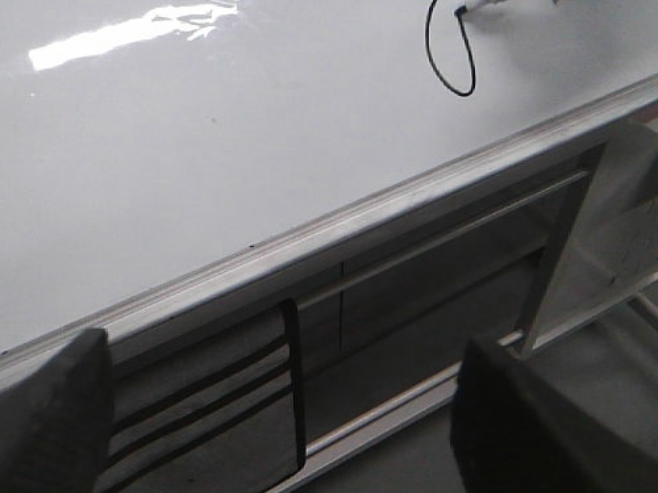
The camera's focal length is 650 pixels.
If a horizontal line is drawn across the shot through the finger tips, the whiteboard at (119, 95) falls above it.
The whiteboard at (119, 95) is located 9.4 inches from the end effector's fingertips.
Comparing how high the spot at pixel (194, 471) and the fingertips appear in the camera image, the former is lower.
